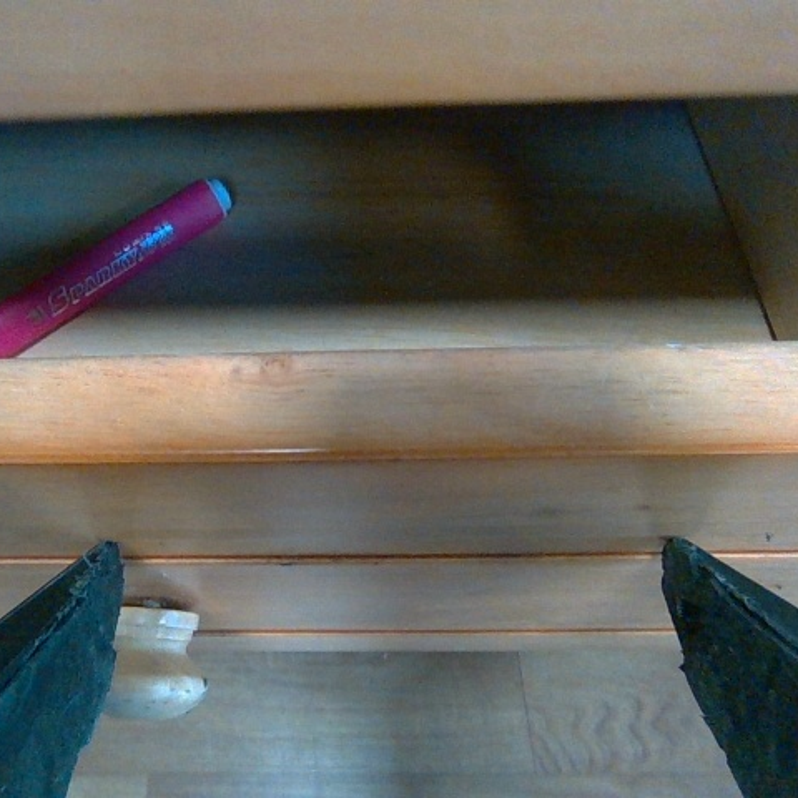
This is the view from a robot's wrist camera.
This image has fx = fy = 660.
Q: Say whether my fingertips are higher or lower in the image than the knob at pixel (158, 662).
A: higher
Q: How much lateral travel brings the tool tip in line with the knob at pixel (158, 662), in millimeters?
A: left: 35 mm
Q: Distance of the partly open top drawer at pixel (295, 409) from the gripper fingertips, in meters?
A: about 0.036 m
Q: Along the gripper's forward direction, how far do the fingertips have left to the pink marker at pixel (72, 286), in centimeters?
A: about 13.0 cm
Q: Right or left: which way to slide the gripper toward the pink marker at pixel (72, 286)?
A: left
